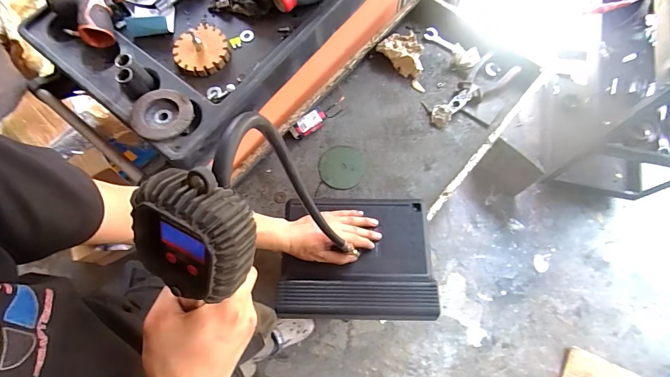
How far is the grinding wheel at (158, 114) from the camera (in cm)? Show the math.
Edge pixels: (129, 115), (195, 115)
True size ≈ 10.1 cm
Apparent size = 195 − 129 = 66 px
Focal length ≈ 350 px
Distance = focal length × true size / apparent size = 350 × 10.1 / 66 = 53.6 cm
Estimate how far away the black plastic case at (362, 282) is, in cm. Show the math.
Edge pixels: (277, 285), (437, 285)
True size ≈ 26.4 cm
Apparent size = 437 − 277 = 160 px
Distance = focal length × true size / apparent size = 350 × 26.4 / 160 = 57.8 cm
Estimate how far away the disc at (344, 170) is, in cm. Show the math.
Edge pixels: (317, 167), (365, 167)
True size ≈ 9.8 cm
Apparent size = 365 − 317 = 48 px
Distance = focal length × true size / apparent size = 350 × 9.8 / 48 = 71.5 cm
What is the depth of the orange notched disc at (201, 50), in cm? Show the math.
Edge pixels: (172, 50), (230, 50)
True size ≈ 9.6 cm
Apparent size = 230 − 172 = 58 px
Distance = focal length × true size / apparent size = 350 × 9.6 / 58 = 57.9 cm
